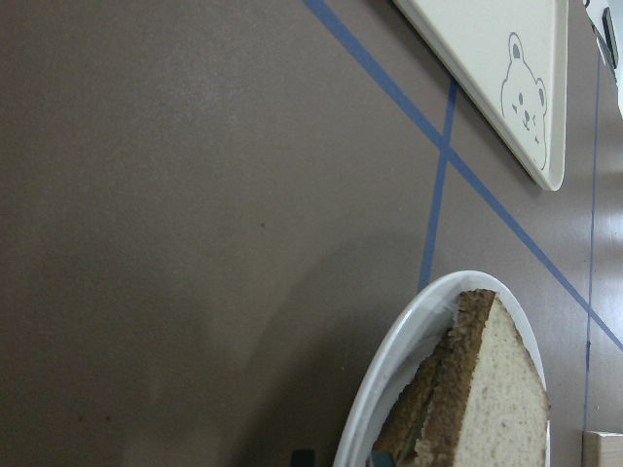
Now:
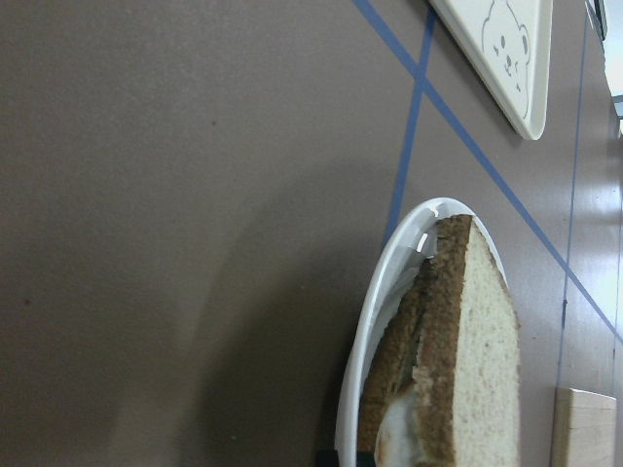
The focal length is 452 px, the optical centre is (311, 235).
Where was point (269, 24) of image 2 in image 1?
[308, 124]
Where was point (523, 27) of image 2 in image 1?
[539, 81]
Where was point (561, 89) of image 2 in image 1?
[577, 132]
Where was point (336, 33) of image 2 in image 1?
[367, 120]
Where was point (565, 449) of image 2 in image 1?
out of view
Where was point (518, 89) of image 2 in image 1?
[536, 141]
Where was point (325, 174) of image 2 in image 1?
[360, 255]
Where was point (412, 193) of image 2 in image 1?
[439, 259]
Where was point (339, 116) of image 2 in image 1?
[371, 197]
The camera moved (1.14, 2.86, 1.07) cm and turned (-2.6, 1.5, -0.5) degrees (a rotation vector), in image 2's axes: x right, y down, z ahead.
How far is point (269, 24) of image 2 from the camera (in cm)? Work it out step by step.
In image 1: (308, 124)
Lens distortion: small
With the camera's turn undone = (308, 124) rotated by (2.6, -1.5, 0.5) degrees = (297, 102)
Parallax in y = 102 - 24 = 78 px
Pixels from centre = 102 - 235 = -133 px
Depth = (focal length * move down - pixels from centre * move ahead) / parallax = (452 * 2.86 - (-133) * 1.07) / 78 = (1292.72 - (-142.31)) / 78 = 1435.03 / 78 = 18.4 cm
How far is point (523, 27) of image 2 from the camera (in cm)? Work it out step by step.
In image 1: (539, 81)
Lens distortion: small
With the camera's turn undone = (539, 81) rotated by (2.6, -1.5, 0.5) degrees = (529, 62)
Parallax in y = 62 - 27 = 35 px
Pixels from centre = 62 - 235 = -173 px
Depth = (focal length * move down - pixels from centre * move ahead) / parallax = (452 * 2.86 - (-173) * 1.07) / 35 = (1292.72 - (-185.11)) / 35 = 1477.83 / 35 = 42.2 cm
